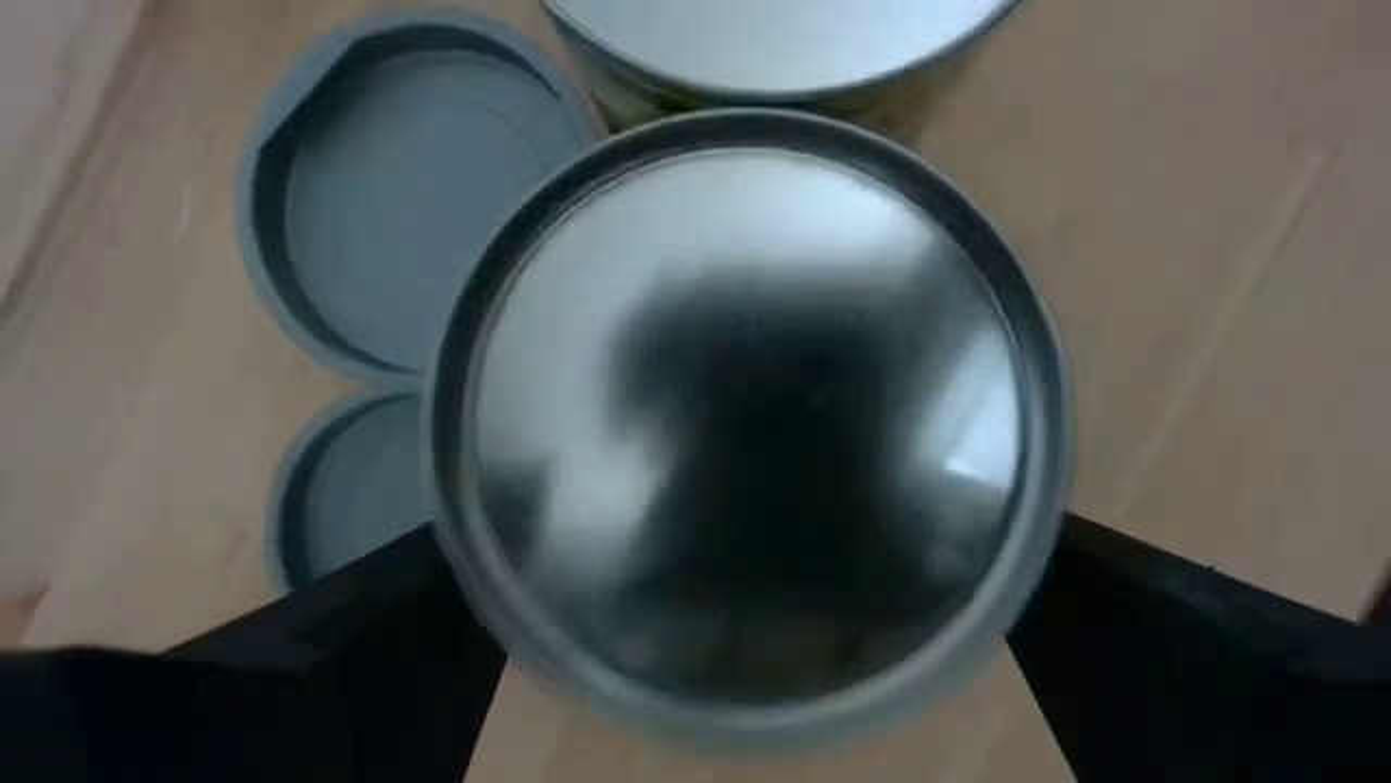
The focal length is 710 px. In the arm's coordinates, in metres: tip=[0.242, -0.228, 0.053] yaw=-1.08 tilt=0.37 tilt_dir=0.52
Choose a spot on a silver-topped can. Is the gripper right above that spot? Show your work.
Silver-topped can: at (750, 414)
Spot straight below the gripper: (765, 521)
Offset right in the picture: about -0.004 m
Offset up in the picture: about 0.016 m
Picture right, in the arm's axes = (cos(yaw), sin(yaw)) = (cos(-1.08), sin(-1.08)) = (0.471, -0.882)
Picture up, in the arm's axes = (-sin(yaw), cos(yaw)) = (0.882, 0.471)
Move = offset right * picture right + offset up * picture up = -0.004 * (0.471, -0.882) + 0.016 * (0.882, 0.471) = (0.012, 0.011) m
Goal = tip + move = (0.242, -0.228) + (0.012, 0.011) = (0.254, -0.217) m
Distance to move = sqrt(0.012^2 + 0.011^2) = 0.016 m
Lined up (within 0.02 m)? 0.016 < 0.02, so yes
